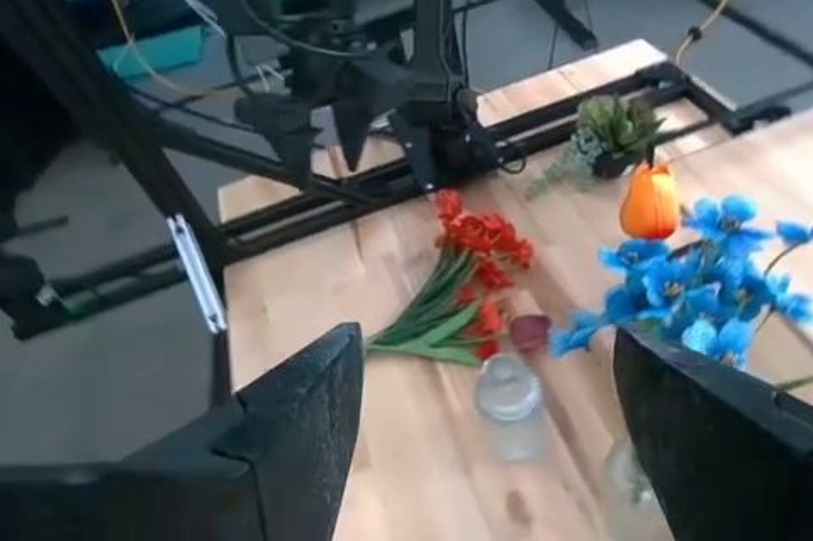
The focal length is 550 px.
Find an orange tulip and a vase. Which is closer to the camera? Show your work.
Orange tulip: at (650, 204), depth ~ 30.0 cm
Vase: at (635, 526), depth ~ 46.8 cm
Depths: 30.0 < 46.8
Closer to the camera: orange tulip
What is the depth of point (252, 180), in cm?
89.3
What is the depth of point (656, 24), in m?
2.608
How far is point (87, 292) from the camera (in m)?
0.768
